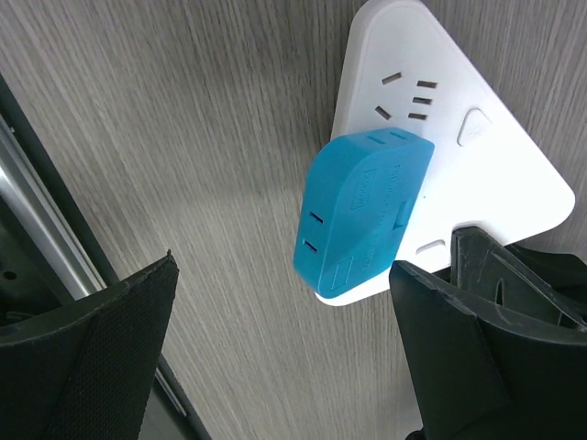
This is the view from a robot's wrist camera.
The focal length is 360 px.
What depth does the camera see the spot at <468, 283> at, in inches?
7.1 inches
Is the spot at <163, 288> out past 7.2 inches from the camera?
No
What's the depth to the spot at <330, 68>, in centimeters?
17.2 centimeters
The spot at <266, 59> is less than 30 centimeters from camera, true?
Yes
